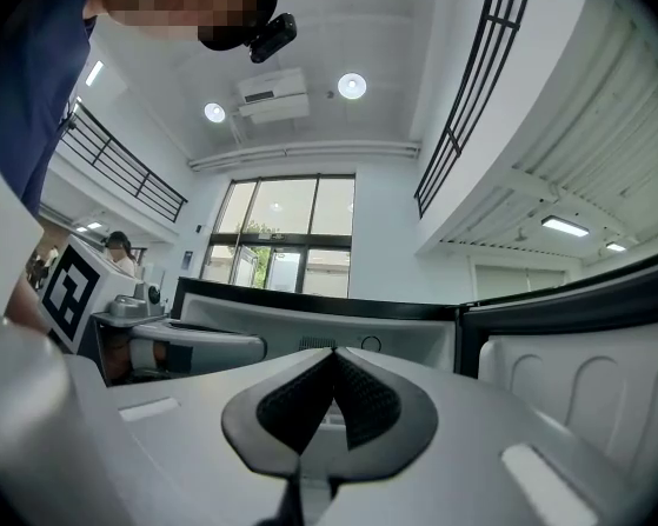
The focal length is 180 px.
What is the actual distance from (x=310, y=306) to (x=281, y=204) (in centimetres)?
419.6

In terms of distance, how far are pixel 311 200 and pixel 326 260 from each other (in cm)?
147.6

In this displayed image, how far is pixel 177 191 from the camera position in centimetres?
387.7

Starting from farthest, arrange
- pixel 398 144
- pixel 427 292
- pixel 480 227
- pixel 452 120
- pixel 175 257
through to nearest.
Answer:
pixel 175 257, pixel 398 144, pixel 427 292, pixel 480 227, pixel 452 120

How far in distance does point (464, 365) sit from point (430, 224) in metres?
2.716

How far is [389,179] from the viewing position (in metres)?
3.492

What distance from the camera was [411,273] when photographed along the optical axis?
9.431ft

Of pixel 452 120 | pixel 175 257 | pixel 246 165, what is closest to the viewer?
pixel 452 120

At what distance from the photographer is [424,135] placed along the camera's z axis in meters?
2.923

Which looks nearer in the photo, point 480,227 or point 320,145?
point 480,227

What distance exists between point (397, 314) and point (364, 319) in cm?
4.1

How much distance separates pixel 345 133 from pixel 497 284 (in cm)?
456.8

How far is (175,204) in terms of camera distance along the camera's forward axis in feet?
12.878

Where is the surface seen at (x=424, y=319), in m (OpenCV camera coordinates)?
(0.119, 0.071, 0.202)

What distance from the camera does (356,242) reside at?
3.211 meters

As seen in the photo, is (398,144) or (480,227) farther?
(398,144)

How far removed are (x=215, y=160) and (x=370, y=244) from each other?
181.52 inches

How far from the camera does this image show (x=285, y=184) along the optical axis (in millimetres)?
4188

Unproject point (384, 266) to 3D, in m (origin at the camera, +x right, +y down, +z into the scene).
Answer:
(0.950, 0.060, 2.988)

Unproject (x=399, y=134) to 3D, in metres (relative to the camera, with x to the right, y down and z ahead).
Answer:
(1.612, -2.971, 3.446)

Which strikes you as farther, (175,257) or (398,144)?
(175,257)

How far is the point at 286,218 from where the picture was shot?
12.663ft

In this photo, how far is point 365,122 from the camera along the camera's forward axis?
11.182ft
